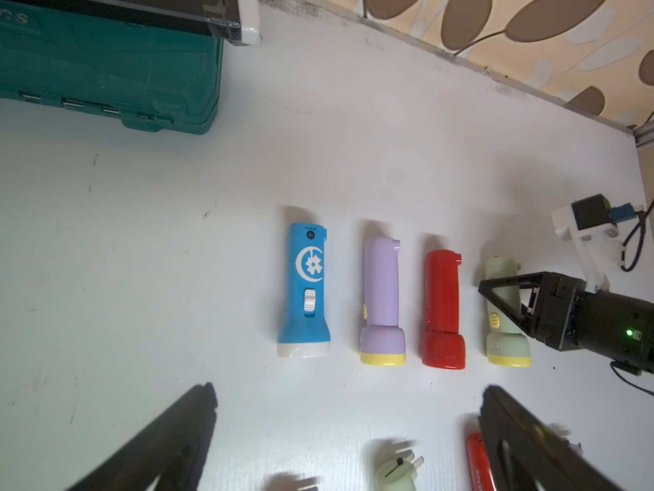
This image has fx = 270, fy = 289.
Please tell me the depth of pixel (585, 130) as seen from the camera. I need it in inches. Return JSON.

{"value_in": 19.0}

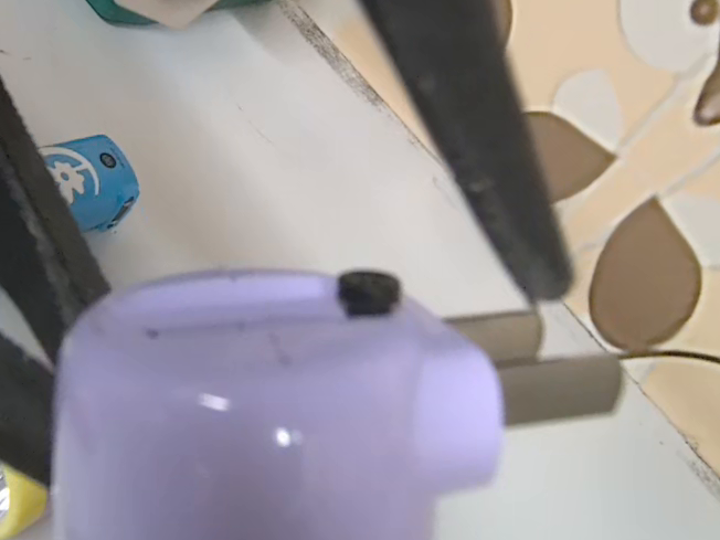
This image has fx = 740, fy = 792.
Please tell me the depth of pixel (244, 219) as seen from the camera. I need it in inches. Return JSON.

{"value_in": 15.5}

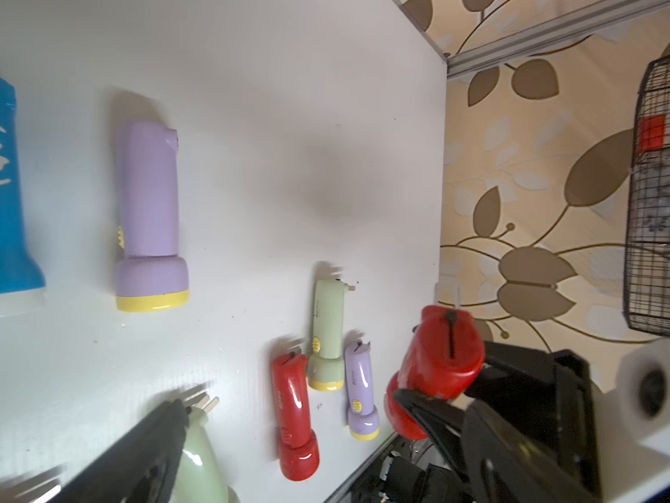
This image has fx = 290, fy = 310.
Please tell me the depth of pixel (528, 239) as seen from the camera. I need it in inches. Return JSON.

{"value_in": 25.7}

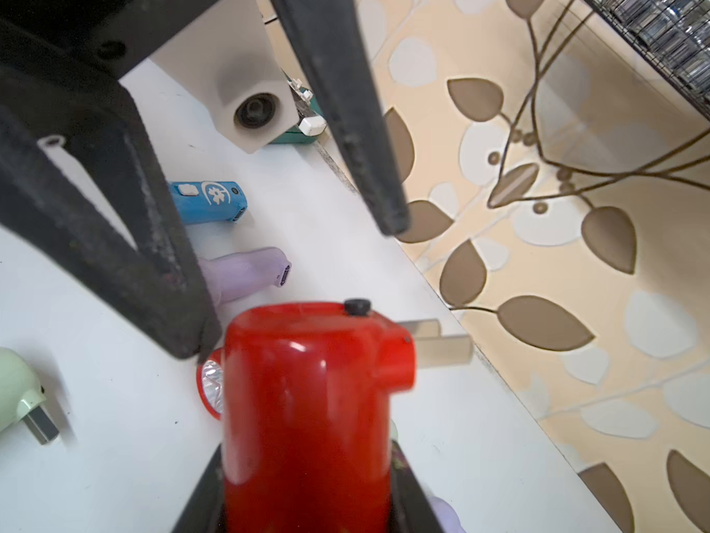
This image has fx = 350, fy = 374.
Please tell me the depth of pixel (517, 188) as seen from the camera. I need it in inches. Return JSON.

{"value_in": 20.4}

